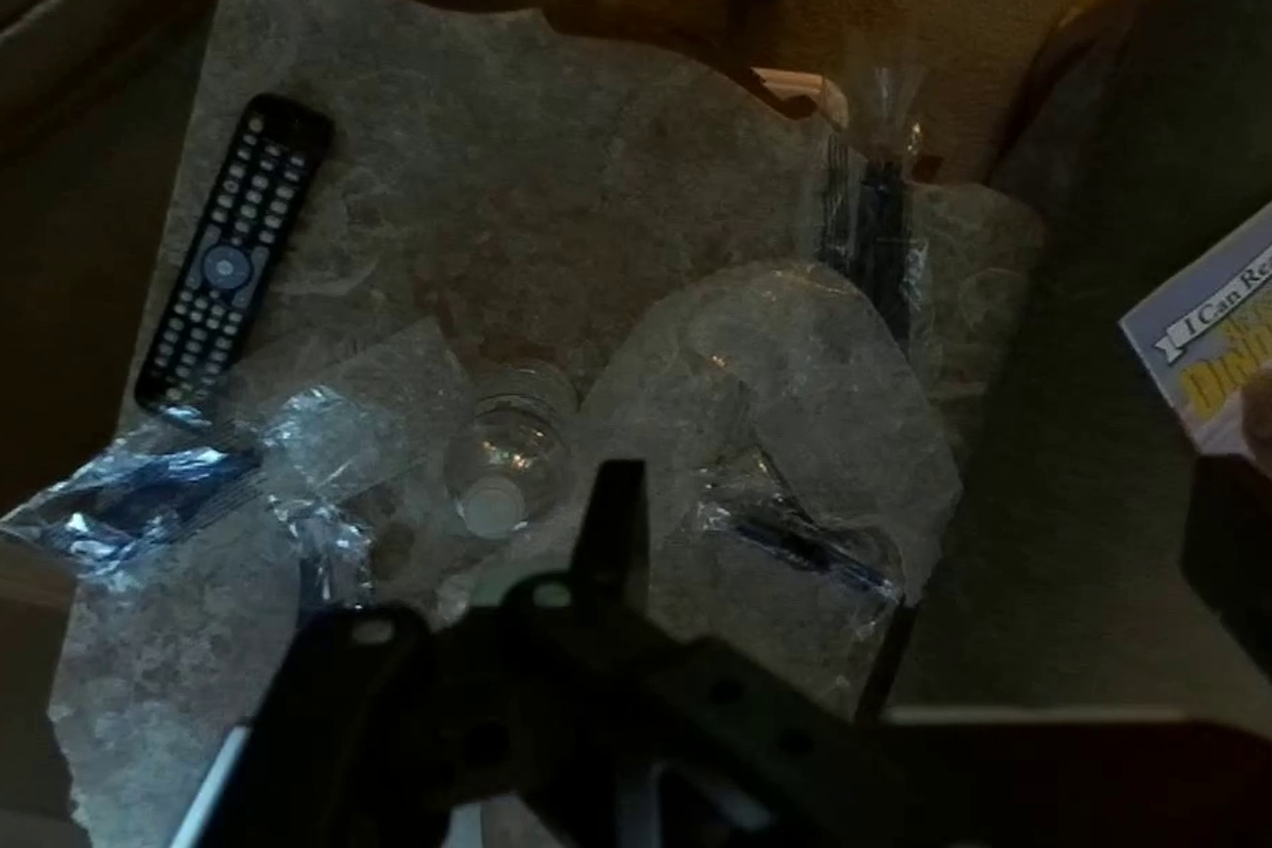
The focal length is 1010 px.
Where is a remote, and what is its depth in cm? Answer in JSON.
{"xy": [280, 139], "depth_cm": 58.5}
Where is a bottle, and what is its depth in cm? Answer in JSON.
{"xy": [505, 458], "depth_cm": 49.5}
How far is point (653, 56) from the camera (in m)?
0.622
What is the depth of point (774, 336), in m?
0.646
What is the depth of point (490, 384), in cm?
64.9
